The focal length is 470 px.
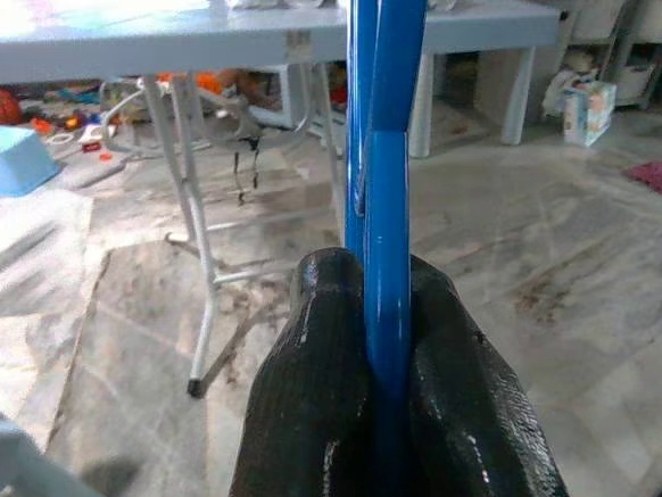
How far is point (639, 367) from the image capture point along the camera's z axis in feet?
3.27

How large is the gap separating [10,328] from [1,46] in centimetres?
85.9

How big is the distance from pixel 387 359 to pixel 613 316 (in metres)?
1.26

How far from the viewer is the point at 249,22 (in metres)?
0.56

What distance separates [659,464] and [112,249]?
139.0 centimetres

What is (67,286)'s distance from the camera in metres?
1.23

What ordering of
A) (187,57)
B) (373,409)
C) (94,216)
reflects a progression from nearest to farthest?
(373,409)
(187,57)
(94,216)

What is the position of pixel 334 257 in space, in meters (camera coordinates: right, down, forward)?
(0.001, 0.002, 0.086)

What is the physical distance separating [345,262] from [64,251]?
1.47 meters

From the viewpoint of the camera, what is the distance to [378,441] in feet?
0.21

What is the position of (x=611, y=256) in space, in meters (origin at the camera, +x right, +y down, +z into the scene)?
(0.792, 0.023, 1.286)

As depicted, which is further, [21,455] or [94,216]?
[94,216]

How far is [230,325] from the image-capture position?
3.663 feet

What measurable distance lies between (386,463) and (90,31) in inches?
23.85

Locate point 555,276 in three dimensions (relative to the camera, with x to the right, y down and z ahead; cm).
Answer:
(60.0, 7.6, 122.3)

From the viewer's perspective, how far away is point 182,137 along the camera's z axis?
956 millimetres

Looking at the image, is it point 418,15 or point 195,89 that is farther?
point 195,89

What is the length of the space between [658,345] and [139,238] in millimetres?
1385

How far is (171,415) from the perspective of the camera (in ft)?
3.06

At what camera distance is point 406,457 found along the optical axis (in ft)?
0.21

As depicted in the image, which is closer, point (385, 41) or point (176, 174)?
point (385, 41)

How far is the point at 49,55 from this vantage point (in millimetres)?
494

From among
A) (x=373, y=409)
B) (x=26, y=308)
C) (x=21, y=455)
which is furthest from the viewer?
(x=26, y=308)
